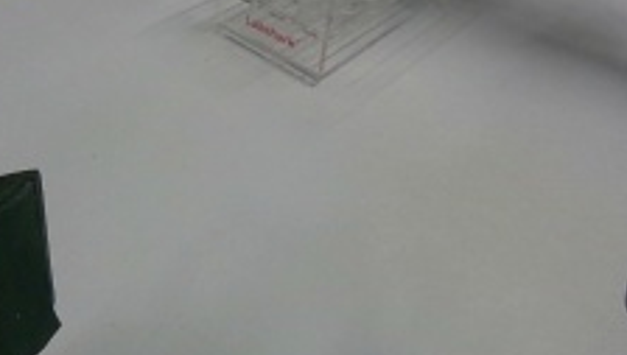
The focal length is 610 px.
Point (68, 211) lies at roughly 26.5 cm from the camera.
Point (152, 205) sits 27.5 cm from the camera.
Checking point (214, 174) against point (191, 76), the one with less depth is point (214, 174).
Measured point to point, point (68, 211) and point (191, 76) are 11.6 cm apart.
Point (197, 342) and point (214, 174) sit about 9.0 cm from each other.
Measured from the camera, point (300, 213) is 28.4 cm away.
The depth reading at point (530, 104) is 37.2 cm.
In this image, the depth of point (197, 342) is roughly 23.0 cm.
